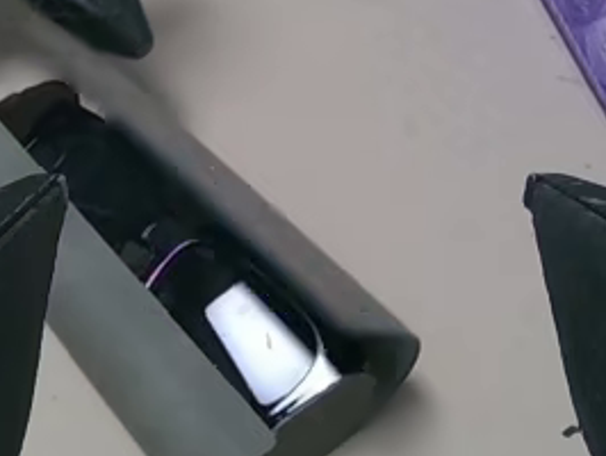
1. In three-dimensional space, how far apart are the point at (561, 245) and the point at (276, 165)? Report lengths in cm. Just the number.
20.8
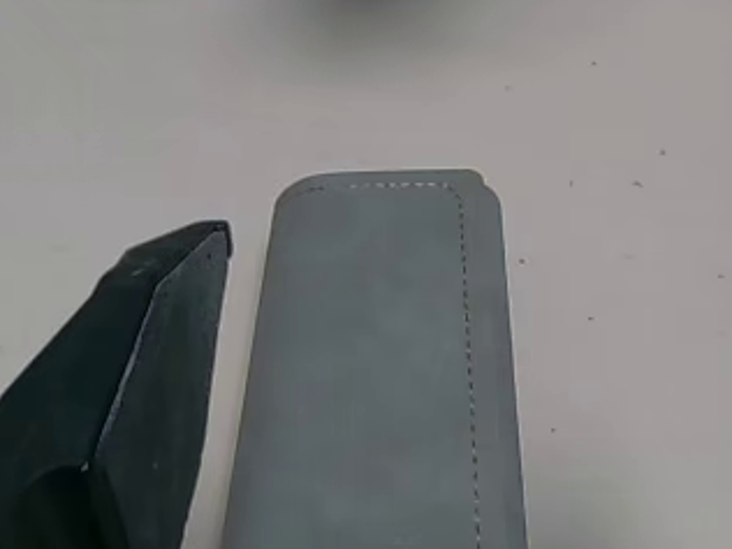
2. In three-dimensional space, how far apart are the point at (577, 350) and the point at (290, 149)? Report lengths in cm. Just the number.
11.1
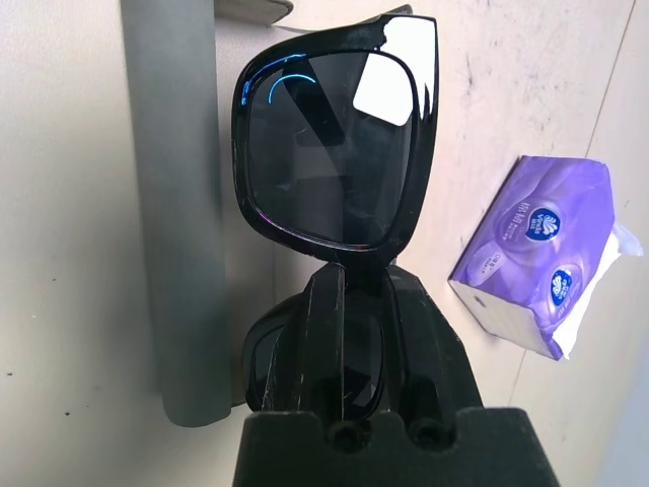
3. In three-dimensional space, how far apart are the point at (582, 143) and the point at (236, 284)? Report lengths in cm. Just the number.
37.9
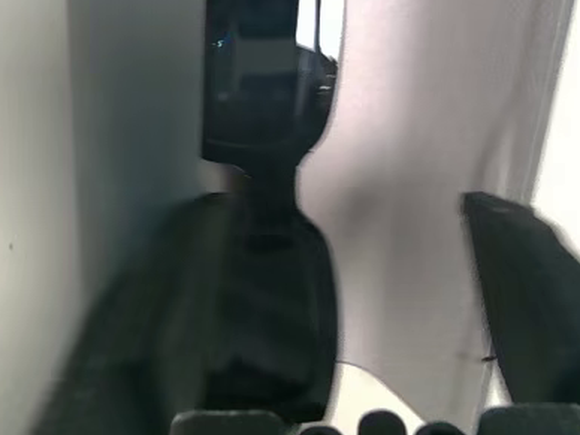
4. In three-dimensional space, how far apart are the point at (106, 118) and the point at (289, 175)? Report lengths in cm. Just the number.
4.2
